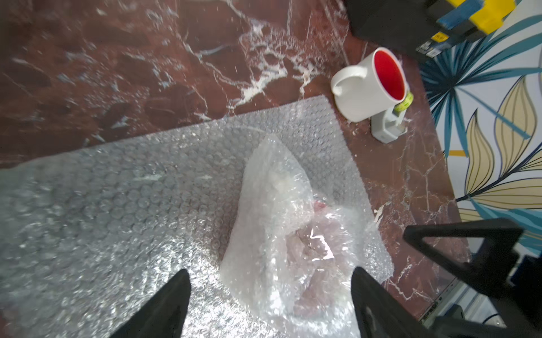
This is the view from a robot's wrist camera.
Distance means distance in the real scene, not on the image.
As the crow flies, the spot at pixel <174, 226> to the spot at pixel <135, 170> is 6.4 centimetres.
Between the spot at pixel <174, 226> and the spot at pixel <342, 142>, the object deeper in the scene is the spot at pixel <342, 142>.
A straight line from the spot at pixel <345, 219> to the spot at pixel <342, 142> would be 19.3 centimetres long.
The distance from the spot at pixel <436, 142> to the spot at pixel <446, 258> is 47.9 centimetres.
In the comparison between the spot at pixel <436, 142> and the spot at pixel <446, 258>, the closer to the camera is the spot at pixel <446, 258>.
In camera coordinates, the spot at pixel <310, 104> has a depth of 31.4 centimetres.
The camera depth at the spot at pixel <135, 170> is 18.3 centimetres.
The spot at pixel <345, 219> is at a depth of 16.8 centimetres.
